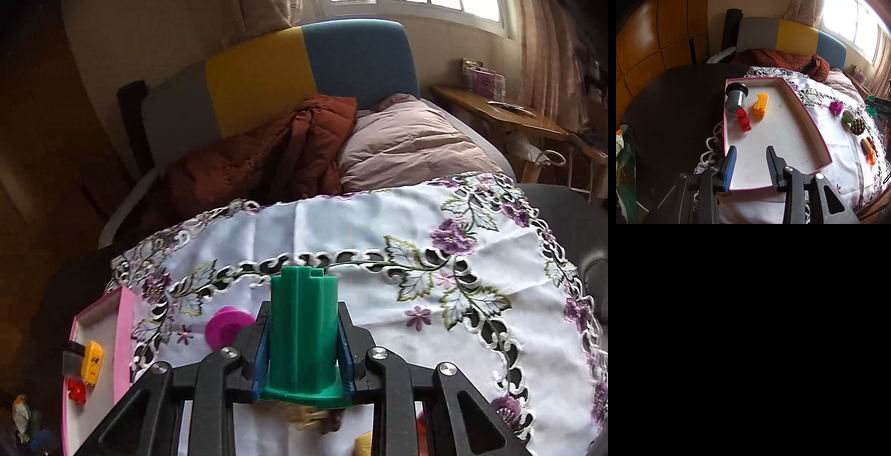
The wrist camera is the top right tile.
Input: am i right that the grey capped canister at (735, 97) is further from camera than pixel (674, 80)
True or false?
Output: False.
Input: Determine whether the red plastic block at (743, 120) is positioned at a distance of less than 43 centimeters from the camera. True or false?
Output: True.
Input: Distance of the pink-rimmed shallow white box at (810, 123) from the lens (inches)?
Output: The pink-rimmed shallow white box at (810, 123) sits 8.7 inches from the camera.
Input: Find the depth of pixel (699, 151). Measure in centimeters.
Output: From where the picture was taken, pixel (699, 151) is about 19.0 centimeters away.
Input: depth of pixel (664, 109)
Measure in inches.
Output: Seen from the camera, pixel (664, 109) lies at a depth of 10.4 inches.
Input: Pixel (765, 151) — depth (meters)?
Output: The distance from the camera to pixel (765, 151) is 0.197 meters.
